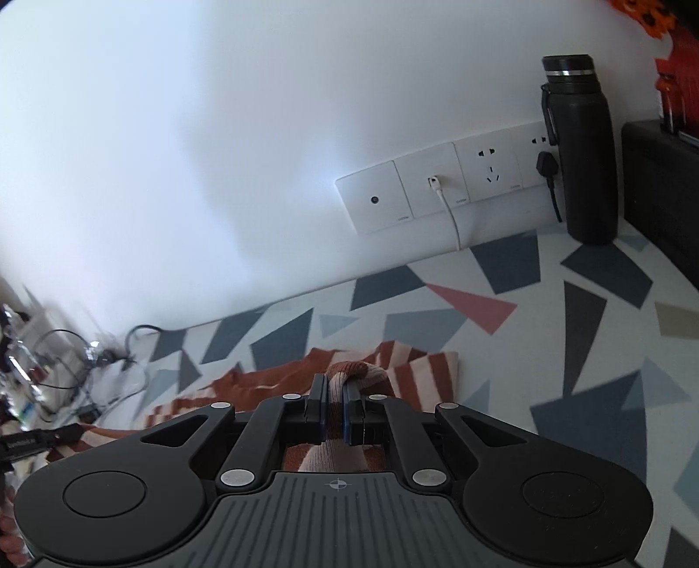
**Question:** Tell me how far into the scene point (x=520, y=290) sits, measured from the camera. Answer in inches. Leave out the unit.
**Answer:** 13.4

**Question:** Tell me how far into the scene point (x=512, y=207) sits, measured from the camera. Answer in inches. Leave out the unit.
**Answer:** 16.1

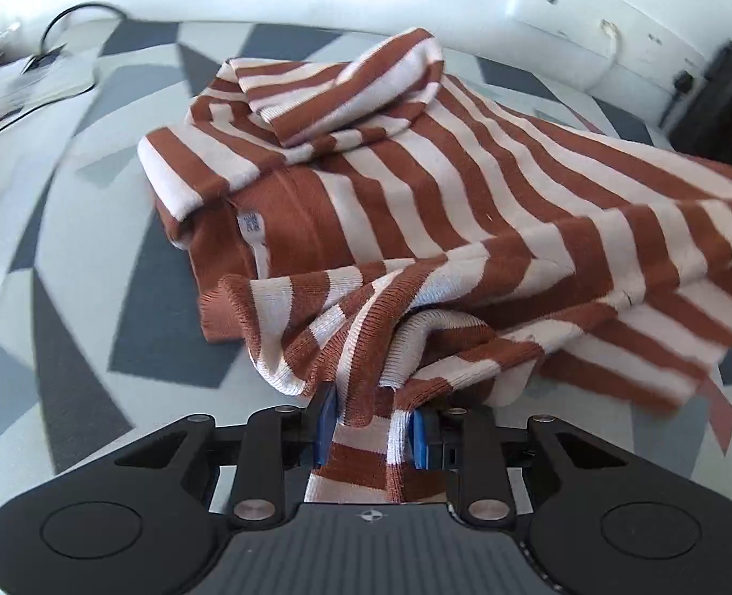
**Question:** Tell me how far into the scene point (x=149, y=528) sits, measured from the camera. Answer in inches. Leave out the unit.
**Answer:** 1.9

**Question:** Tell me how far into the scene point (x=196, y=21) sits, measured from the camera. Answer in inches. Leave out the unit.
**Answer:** 14.4

